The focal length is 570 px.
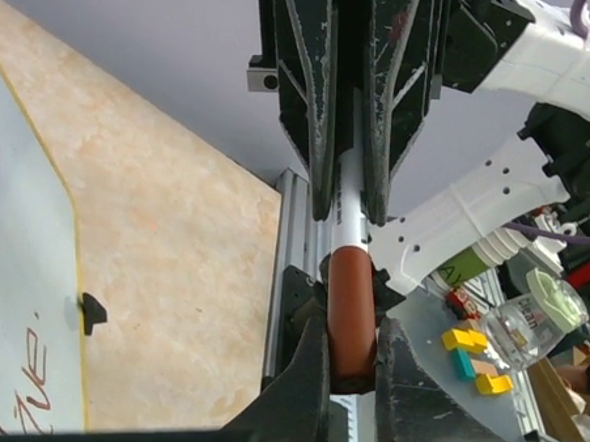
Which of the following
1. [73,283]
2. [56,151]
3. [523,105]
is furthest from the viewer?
[523,105]

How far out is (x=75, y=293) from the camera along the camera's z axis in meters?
0.464

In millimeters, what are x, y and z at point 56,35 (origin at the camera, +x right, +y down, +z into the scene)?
(-306, -239, 785)

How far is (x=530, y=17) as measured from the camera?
35.1 cm

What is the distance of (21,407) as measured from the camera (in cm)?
31.5

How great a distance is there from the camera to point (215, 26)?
77.1cm

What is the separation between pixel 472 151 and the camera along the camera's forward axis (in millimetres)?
867

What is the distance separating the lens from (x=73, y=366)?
0.420 m

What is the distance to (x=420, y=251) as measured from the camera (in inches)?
21.78

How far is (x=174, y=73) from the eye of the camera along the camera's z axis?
32.07 inches

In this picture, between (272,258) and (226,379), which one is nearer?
(226,379)

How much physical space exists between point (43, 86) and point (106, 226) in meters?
0.186

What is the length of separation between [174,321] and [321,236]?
1.100ft

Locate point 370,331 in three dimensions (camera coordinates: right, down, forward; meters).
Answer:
(0.018, 0.026, 0.133)

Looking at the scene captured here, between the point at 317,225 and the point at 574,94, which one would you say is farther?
the point at 317,225

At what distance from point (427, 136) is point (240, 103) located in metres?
0.282

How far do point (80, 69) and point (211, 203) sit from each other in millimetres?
219

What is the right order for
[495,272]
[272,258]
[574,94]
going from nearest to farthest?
1. [574,94]
2. [272,258]
3. [495,272]

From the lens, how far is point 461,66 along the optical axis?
0.336 m

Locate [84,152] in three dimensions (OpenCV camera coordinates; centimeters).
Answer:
(-22.1, -7.2, 63.3)

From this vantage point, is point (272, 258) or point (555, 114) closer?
point (555, 114)

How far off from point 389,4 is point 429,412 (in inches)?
5.30

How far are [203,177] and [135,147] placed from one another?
9.3 centimetres
